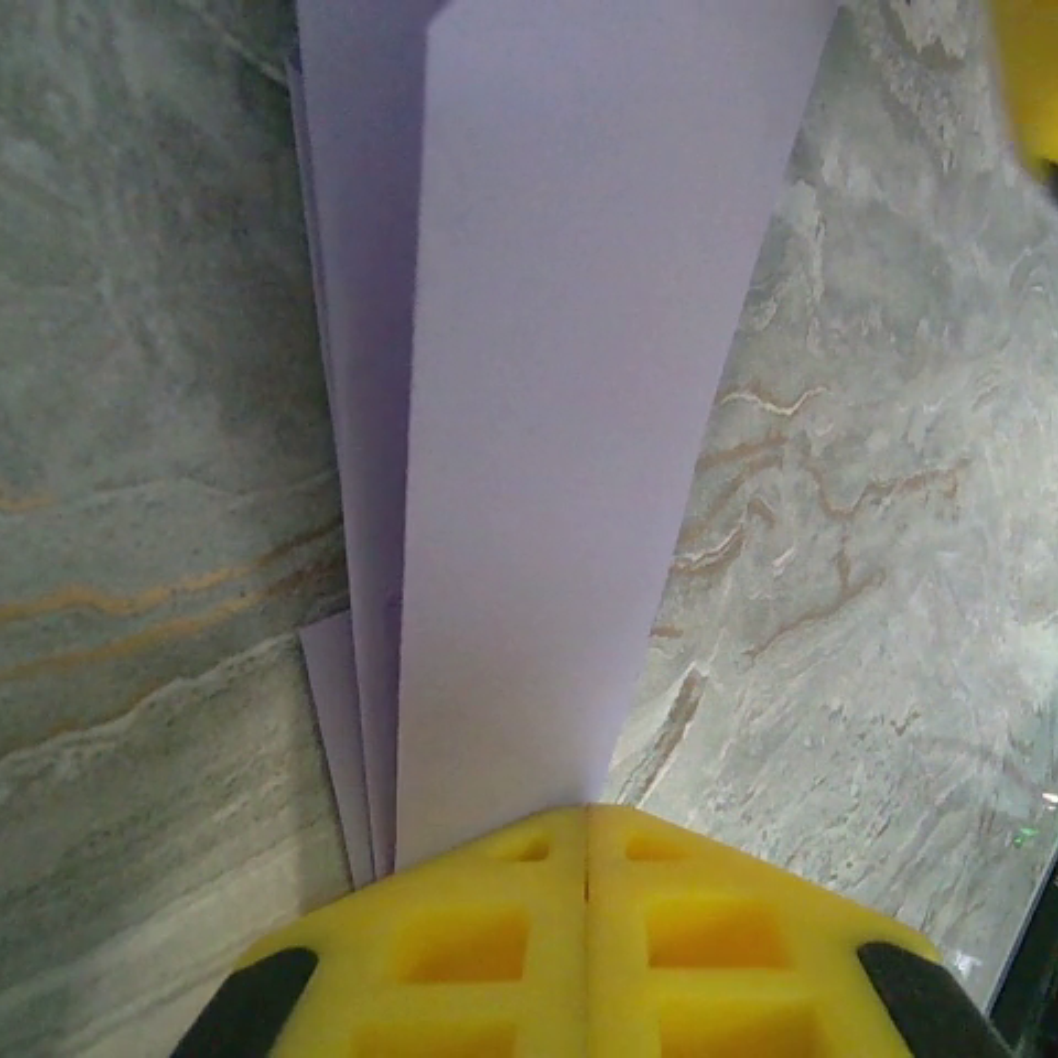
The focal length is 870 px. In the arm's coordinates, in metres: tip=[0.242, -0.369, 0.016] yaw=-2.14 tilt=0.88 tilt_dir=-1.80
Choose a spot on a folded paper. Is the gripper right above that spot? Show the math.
Folded paper: at (556, 441)
Spot straight below the gripper: (549, 841)
Gap right in the image ~ -0.002 m
Gap up in the image ~ 0.044 m
Image right, in the arm's axes = (cos(yaw), sin(yaw)) = (cos(-2.14), sin(-2.14)) = (-0.539, -0.842)
Image up, in the arm's axes = (-sin(yaw), cos(yaw)) = (0.842, -0.539)
Move = gap right * image right + gap up * image up = -0.002 * (-0.539, -0.842) + 0.044 * (0.842, -0.539) = (0.038, -0.022) m
Target = tip + move = (0.242, -0.369) + (0.038, -0.022) = (0.280, -0.391) m
Length of the move = sqrt(0.038**2 + (-0.022)**2) = 0.044 m
Lined up (within 0.02 m)? 0.044 >= 0.02, so no
